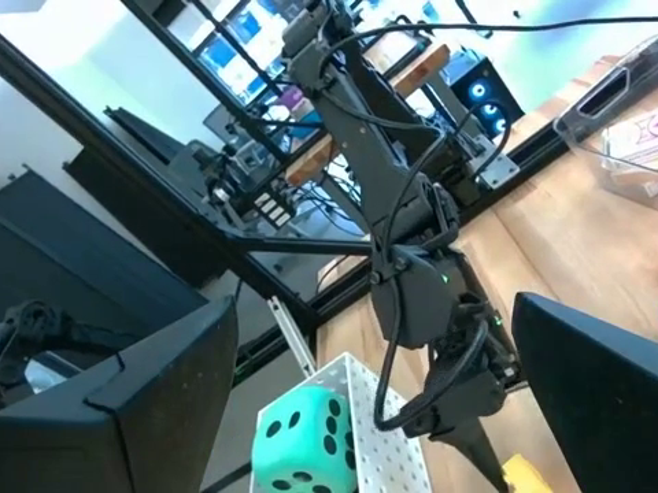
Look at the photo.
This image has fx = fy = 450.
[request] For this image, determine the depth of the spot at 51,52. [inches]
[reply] 140.3 in.
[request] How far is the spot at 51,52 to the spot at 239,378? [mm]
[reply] 3803 mm.
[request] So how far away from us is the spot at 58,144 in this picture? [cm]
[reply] 360.4 cm.
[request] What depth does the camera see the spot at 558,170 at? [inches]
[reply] 25.4 in.
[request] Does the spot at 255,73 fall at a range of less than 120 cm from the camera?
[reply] Nope.
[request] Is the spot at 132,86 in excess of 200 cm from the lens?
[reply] Yep.
